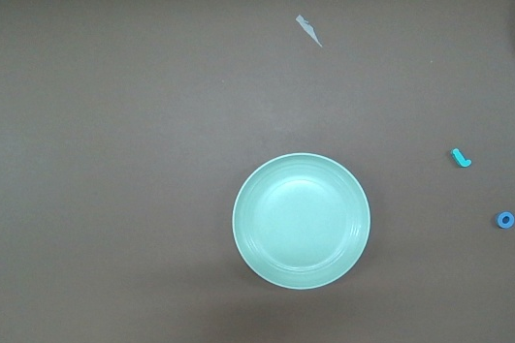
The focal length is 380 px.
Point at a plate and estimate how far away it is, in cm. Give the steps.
Pixel: (301, 209)
Opposite edges: (233, 221), (370, 221)
Span in pixels = 370 − 233 = 137 px
True span ≈ 19.6 cm
Distance from the camera = focal length × true span ÷ span in pixels = 380 × 19.6 ÷ 137 = 54.4 cm
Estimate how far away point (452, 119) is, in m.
0.55
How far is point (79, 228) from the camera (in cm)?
56.7
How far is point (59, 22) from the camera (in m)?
0.53
